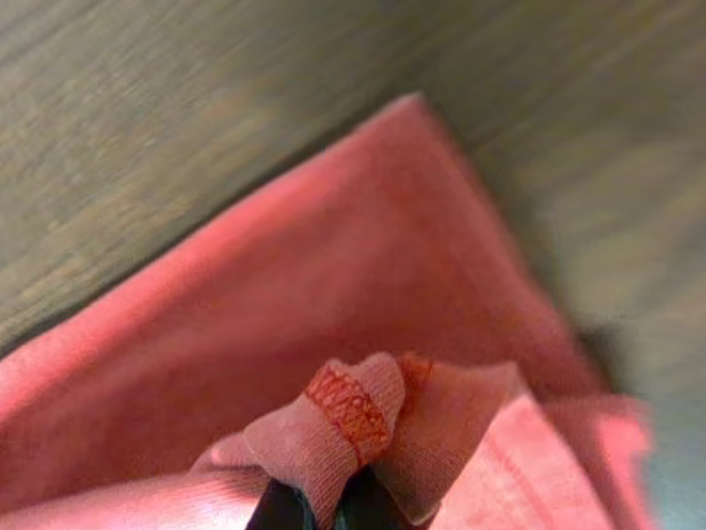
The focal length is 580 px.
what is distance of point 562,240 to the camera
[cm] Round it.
17
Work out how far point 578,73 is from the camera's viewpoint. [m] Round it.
0.17
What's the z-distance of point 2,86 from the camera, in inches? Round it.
8
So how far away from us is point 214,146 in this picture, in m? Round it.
0.19
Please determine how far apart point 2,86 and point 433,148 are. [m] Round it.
0.16
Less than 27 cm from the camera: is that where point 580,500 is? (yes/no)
yes
